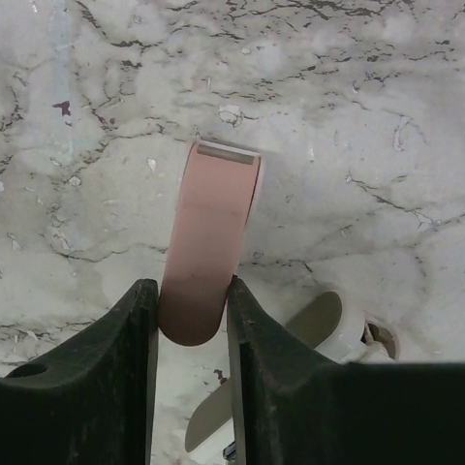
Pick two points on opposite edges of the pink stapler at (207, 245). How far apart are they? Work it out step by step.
True span ~ 2.2 cm
Edge pixels: (171, 237), (238, 253)
Span in the image = sqrt((238 - 171)**2 + (253 - 237)**2) = 69 px
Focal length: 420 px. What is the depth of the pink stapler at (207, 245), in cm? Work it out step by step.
Depth = focal length * true span / span in the image = 420 * 2.2 / 69 = 13.4 cm
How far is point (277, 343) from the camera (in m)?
0.087
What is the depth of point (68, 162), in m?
0.165
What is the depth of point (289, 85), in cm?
14.2
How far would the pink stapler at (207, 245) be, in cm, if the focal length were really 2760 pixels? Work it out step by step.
Depth = focal length * true span / span in the image = 2760 * 2.2 / 69 = 88.0 cm
